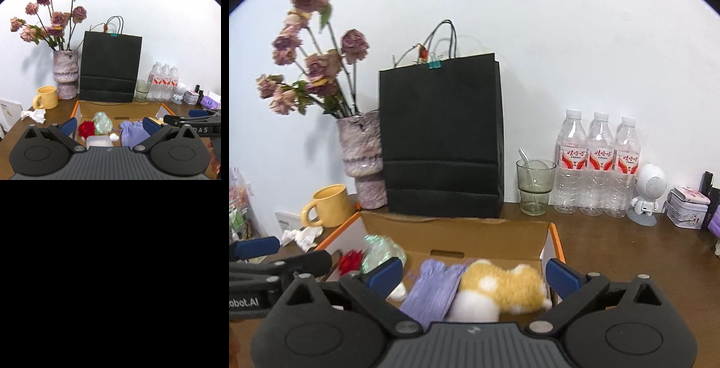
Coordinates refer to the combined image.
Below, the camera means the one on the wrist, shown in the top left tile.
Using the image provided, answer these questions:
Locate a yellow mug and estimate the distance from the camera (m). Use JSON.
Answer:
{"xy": [46, 97], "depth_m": 0.369}

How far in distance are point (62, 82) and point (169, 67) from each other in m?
0.612

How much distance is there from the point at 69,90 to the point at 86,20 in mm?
386

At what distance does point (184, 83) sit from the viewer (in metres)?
0.597

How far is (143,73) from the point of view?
0.569 metres

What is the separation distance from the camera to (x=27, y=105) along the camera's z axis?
0.624 metres

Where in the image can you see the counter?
[18, 131]

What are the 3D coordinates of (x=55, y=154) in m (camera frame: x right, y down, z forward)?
(-0.033, 0.037, 0.047)

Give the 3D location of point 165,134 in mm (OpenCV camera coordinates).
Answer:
(47, 35, 73)

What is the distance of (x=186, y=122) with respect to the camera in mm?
117

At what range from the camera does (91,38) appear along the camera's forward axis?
15.45 inches

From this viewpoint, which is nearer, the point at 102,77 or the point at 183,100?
the point at 102,77

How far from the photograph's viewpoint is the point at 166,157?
4.5cm

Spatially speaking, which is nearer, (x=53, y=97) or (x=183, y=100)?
(x=53, y=97)

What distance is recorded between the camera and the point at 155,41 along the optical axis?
1.627 ft

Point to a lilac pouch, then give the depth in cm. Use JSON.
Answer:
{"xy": [131, 131], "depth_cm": 28.0}

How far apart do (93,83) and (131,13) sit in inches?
17.22

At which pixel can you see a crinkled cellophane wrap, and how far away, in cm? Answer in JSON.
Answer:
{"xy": [103, 122], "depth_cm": 28.5}

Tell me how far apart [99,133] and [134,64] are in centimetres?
31.4

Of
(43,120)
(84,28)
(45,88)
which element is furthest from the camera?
(84,28)

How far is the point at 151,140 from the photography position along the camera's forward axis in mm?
67
